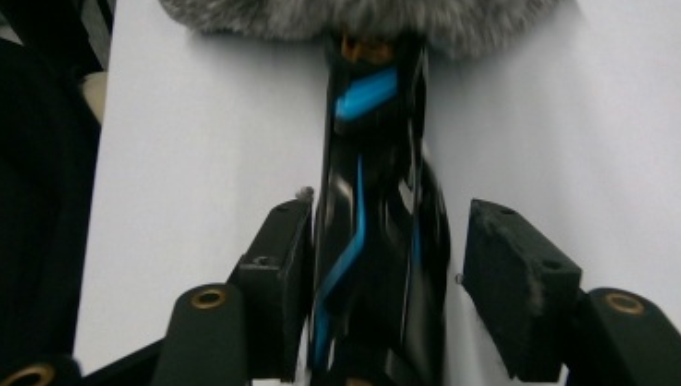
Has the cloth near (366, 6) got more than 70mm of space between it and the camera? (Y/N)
Y

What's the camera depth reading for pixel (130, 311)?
142mm

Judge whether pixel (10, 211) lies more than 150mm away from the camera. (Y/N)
Y

